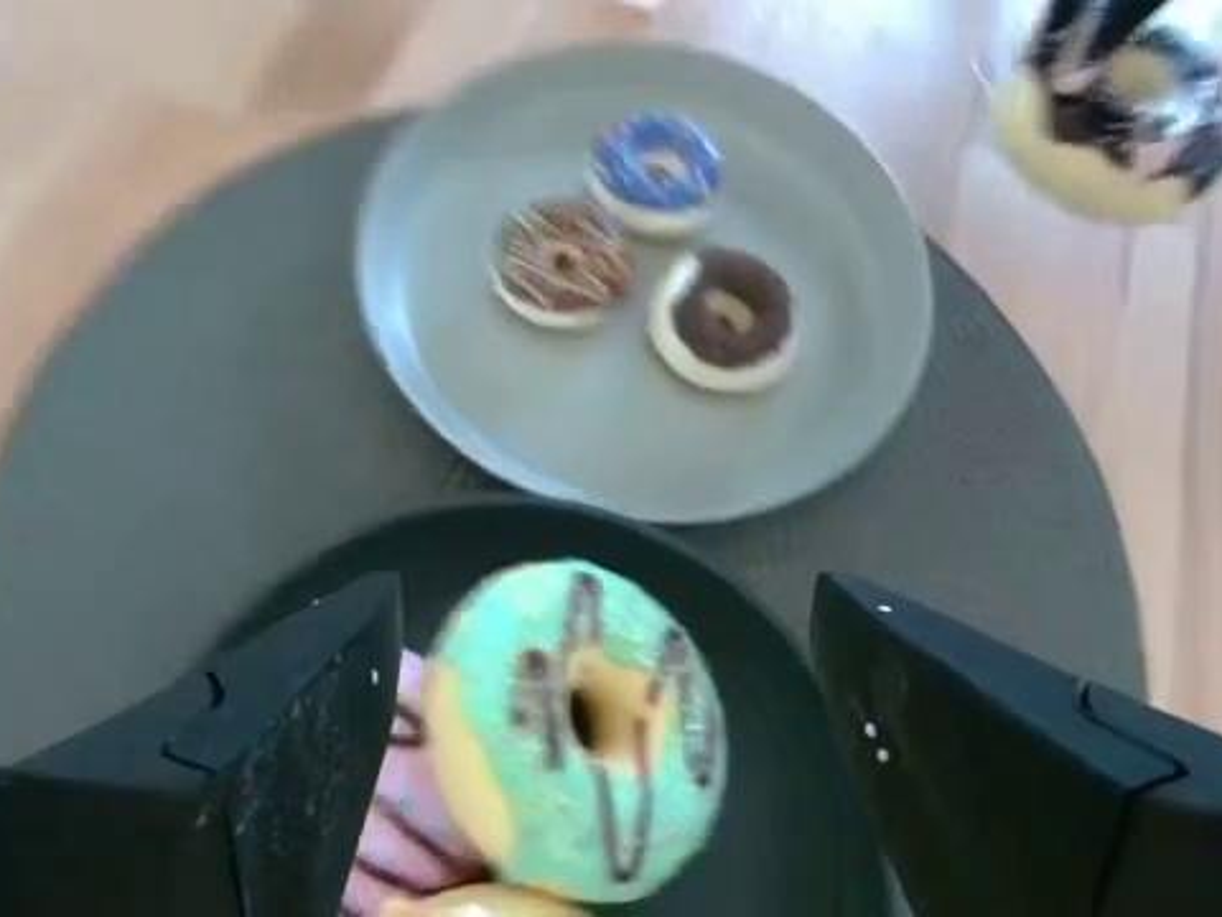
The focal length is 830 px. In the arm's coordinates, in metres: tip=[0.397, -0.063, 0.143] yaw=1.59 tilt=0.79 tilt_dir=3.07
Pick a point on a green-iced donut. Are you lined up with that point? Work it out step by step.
Green-iced donut: at (579, 727)
Going straight down, the gripper lands at: (519, 713)
Offset right in the image ~ 0.015 m
Offset up in the image ~ -0.002 m
Image right, in the arm's axes = (cos(yaw), sin(yaw)) = (cos(1.59), sin(1.59)) = (-0.019, 1.000)
Image up, in the arm's axes = (-sin(yaw), cos(yaw)) = (-1.000, -0.019)
Move = offset right * image right + offset up * image up = 0.015 * (-0.019, 1.000) + (-0.002) * (-1.000, -0.019) = (0.002, 0.015) m
Goal = tip + move = (0.397, -0.063) + (0.002, 0.015) = (0.399, -0.048) m
Length of the move = sqrt(0.002**2 + 0.015**2) = 0.015 m
Lined up (within 0.02 m)? 0.015 < 0.02, so yes
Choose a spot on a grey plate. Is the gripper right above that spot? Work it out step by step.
Grey plate: at (451, 383)
Going straight down, the gripper lands at: (519, 713)
Offset right in the image ~ -0.018 m
Offset up in the image ~ 0.116 m
Image right, in the arm's axes = (cos(yaw), sin(yaw)) = (cos(1.59), sin(1.59)) = (-0.019, 1.000)
Image up, in the arm's axes = (-sin(yaw), cos(yaw)) = (-1.000, -0.019)
Move = offset right * image right + offset up * image up = -0.018 * (-0.019, 1.000) + 0.116 * (-1.000, -0.019) = (-0.116, -0.020) m
Goal = tip + move = (0.397, -0.063) + (-0.116, -0.020) = (0.281, -0.083) m
Length of the move = sqrt((-0.116)**2 + (-0.020)**2) = 0.118 m
Lined up (within 0.02 m)? 0.118 >= 0.02, so no
